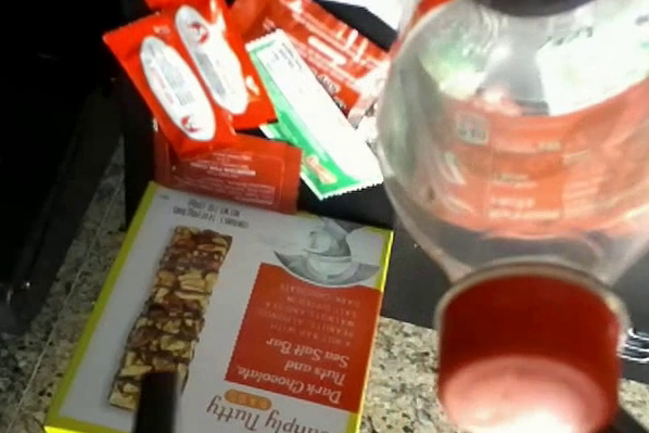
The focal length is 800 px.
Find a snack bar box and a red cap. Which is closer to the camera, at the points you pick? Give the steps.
Snack bar box: at (241, 295), depth ≈ 39.4 cm
Red cap: at (549, 415), depth ≈ 12.6 cm
Depths: 12.6 < 39.4
Answer: red cap
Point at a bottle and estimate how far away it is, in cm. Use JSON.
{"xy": [549, 100], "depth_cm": 15.8}
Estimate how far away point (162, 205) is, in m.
0.43
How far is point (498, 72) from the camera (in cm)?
16.3
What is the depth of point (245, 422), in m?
0.35
